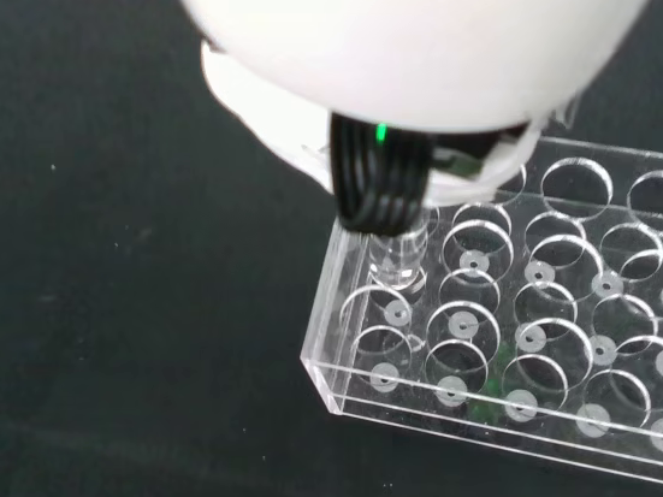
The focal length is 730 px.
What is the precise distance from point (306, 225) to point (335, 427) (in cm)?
8.1

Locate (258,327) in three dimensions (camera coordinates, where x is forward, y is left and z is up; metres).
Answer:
(0.277, 0.028, -0.030)

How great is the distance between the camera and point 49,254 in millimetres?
298

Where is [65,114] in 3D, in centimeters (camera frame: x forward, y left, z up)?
(32.4, 11.5, 5.8)

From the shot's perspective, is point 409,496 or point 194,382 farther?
point 194,382

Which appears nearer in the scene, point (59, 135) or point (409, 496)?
point (409, 496)

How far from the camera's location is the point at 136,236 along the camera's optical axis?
297 millimetres

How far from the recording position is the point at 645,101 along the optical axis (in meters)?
0.301

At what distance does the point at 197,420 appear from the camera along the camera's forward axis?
26.5 centimetres

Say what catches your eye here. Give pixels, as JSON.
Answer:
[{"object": "test tube", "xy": [397, 259]}]

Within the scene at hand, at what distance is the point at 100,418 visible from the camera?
0.883 ft

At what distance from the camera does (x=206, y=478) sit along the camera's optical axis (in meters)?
0.257

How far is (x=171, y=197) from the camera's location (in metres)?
0.303

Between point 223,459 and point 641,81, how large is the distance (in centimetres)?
22.4

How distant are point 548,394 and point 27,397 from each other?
18.8cm

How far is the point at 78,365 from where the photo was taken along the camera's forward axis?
0.278m

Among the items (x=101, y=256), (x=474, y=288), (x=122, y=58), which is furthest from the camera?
(x=122, y=58)
